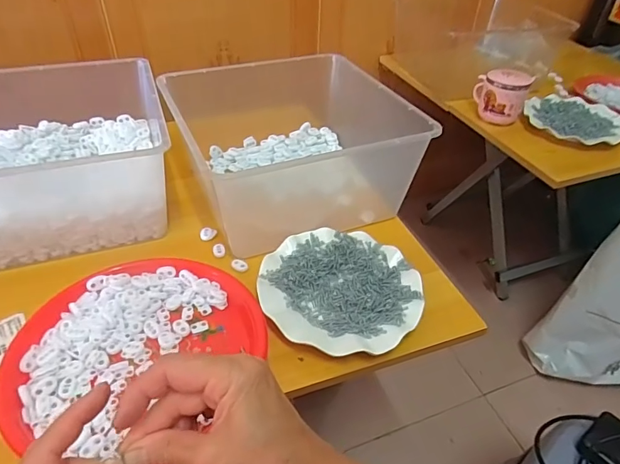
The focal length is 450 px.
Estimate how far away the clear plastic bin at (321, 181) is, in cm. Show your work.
Edges: (202, 186), (437, 122)
Real size ~ 34.0 cm
Apparent size = sqrt((437 - 202)**2 + (186 - 122)**2) = 244 px
Distance from the camera = focal length * real size / apparent size = 450 * 34.0 / 244 = 62.7 cm
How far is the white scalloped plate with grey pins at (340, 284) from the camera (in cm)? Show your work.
Edges: (256, 289), (423, 289)
Real size ~ 19.6 cm
Apparent size = 423 - 256 = 167 px
Distance from the camera = focal length * real size / apparent size = 450 * 19.6 / 167 = 52.8 cm
